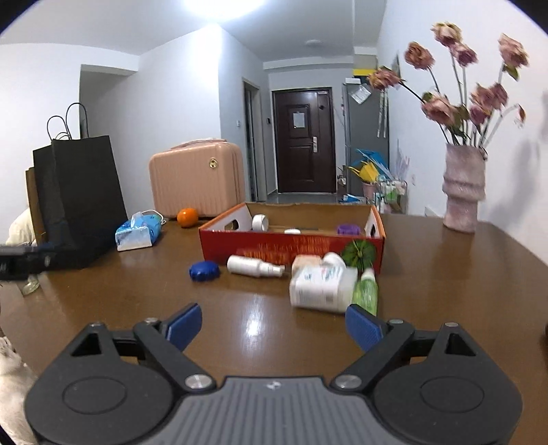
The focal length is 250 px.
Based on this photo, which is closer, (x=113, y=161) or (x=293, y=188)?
(x=113, y=161)

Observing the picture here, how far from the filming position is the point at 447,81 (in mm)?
832

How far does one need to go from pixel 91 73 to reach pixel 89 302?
12.929ft

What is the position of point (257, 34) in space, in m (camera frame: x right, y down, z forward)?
(-0.246, -2.949, 2.611)

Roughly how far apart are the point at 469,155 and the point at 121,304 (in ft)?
2.652

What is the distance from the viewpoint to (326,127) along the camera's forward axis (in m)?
4.270

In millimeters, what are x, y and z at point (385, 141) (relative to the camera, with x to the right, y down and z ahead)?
(1320, -1264, 2657)

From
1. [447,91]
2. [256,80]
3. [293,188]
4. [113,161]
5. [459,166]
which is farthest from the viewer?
[293,188]

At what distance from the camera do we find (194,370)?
0.060 metres

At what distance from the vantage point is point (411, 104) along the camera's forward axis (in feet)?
5.118

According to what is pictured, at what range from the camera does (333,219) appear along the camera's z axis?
1.922ft

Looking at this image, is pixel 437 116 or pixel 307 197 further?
pixel 307 197

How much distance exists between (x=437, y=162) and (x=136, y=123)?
11.605 feet

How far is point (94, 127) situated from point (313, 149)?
3.953 m

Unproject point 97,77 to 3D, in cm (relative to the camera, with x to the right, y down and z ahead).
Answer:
(-269.5, -256.9, 247.5)

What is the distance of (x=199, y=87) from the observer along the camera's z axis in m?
2.508

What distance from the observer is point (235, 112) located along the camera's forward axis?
3.037 m

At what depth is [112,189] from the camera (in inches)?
23.86

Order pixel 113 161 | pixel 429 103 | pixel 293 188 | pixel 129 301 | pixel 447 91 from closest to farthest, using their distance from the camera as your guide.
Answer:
pixel 129 301, pixel 429 103, pixel 113 161, pixel 447 91, pixel 293 188

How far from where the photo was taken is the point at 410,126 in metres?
1.681

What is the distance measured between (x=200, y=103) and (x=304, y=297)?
302.8 centimetres

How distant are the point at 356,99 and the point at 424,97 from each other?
2.601 meters

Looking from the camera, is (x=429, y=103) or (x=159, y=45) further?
(x=159, y=45)
